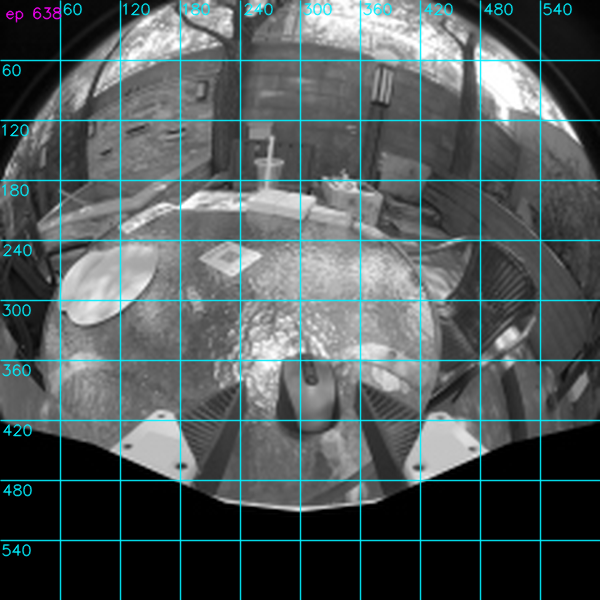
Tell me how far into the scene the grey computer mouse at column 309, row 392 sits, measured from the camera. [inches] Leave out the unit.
7.9
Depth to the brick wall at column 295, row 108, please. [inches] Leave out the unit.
96.1
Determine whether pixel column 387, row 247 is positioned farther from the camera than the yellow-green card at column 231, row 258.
Yes.
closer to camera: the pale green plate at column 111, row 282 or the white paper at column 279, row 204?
pale green plate
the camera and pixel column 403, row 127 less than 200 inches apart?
Yes.
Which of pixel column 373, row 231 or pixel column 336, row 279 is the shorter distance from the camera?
pixel column 336, row 279
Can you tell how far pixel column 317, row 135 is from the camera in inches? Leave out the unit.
108.1
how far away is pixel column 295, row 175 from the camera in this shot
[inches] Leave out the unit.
46.4
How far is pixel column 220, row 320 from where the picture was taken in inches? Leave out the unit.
11.7
